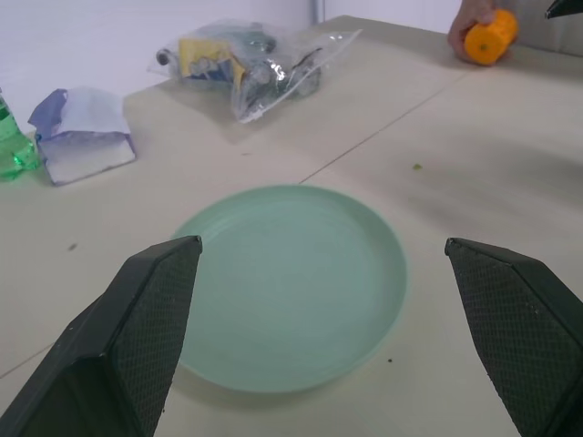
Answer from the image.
what is distance of the spot at pixel (486,304) to the camera
[mm] Roughly is fine. Leave out the unit. Answer: 83
farther from camera: the spot at pixel (339,414) or the spot at pixel (148,143)? Answer: spot at pixel (148,143)
checking depth order, the spot at pixel (258,357) or the spot at pixel (30,172) nearer the camera? Answer: spot at pixel (258,357)
If you stretched a string from the spot at pixel (258,357) straight to the spot at pixel (148,143), how long would it be in mm? Roughly is fine. Leave out the unit. Answer: 341
How much distance separates the camera from the spot at pixel (353,391) in mm? Roughly is fine. Leave out the unit. Answer: 211
what is distance of the spot at pixel (342,396) to the camera
[mm] Roughly is fine. Leave out the unit. Answer: 210
